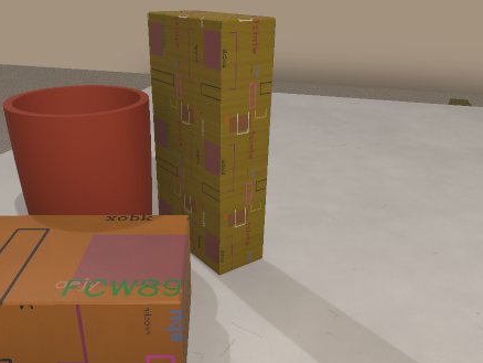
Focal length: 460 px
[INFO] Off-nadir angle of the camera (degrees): 67
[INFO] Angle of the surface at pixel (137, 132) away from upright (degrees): 1
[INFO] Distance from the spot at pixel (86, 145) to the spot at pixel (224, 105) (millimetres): 67
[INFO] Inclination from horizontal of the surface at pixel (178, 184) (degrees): 90
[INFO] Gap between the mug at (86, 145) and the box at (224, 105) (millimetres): 6
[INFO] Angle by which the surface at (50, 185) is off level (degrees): 88
